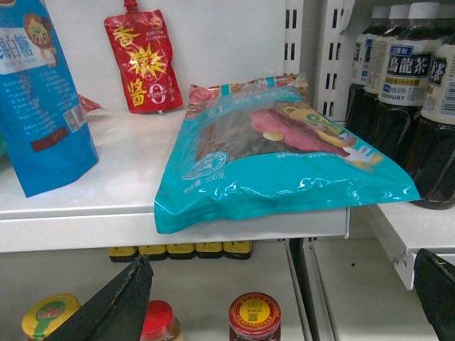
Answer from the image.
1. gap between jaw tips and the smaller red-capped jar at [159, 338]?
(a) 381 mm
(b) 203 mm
a
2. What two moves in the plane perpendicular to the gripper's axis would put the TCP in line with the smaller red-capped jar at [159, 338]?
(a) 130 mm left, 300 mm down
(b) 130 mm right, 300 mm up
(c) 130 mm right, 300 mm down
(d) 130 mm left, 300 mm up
a
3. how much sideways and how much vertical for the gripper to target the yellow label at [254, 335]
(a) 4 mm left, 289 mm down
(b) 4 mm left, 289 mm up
a
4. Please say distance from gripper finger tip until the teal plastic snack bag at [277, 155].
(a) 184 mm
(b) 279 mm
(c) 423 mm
a
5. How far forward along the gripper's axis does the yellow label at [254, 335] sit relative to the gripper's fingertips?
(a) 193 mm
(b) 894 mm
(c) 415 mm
a
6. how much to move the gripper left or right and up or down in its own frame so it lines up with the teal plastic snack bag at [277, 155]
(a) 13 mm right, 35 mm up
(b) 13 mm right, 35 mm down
b
